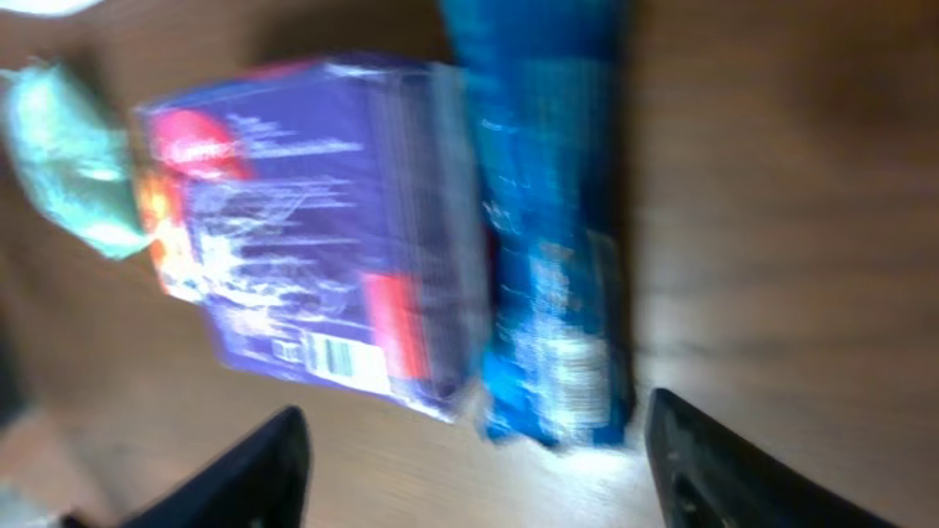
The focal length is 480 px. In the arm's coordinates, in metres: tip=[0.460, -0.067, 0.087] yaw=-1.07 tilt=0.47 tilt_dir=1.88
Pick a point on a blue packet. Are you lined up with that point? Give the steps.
Blue packet: pixel (550, 220)
Spot straight below the gripper: (552, 318)
Error right in the picture: about -0.002 m
Error up in the picture: about 0.031 m
Picture right, in the arm's axes = (cos(yaw), sin(yaw)) = (cos(-1.07), sin(-1.07)) = (0.480, -0.877)
Picture up, in the arm's axes = (-sin(yaw), cos(yaw)) = (0.877, 0.480)
Move = error right * picture right + error up * picture up = -0.002 * (0.480, -0.877) + 0.031 * (0.877, 0.480) = (0.026, 0.017) m
New position = tip + move = (0.460, -0.067) + (0.026, 0.017) = (0.486, -0.050) m
Distance to move = sqrt(0.026^2 + 0.017^2) = 0.031 m
Lined up (within 0.02 m)? 0.031 >= 0.02, so no
